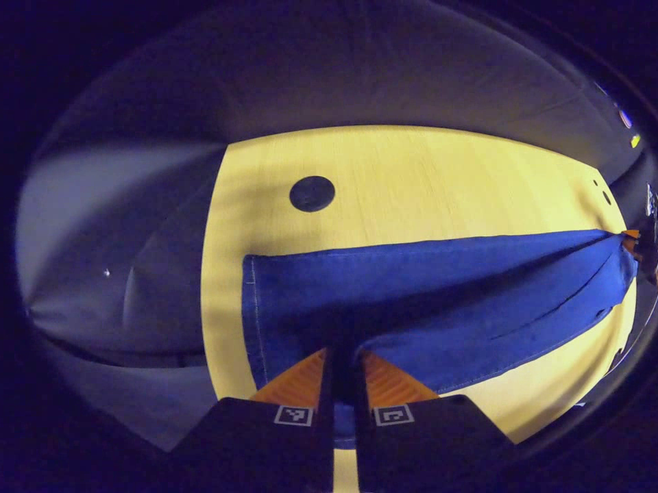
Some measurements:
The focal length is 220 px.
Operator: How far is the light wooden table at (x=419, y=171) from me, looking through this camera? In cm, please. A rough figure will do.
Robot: 25
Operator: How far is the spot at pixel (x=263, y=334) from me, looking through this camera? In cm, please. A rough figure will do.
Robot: 20
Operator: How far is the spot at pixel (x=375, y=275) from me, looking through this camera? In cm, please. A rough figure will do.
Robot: 21
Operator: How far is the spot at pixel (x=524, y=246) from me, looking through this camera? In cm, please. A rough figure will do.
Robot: 20
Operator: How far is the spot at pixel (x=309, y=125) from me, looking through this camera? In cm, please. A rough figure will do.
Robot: 28
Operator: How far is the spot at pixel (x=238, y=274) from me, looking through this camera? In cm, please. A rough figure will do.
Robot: 23
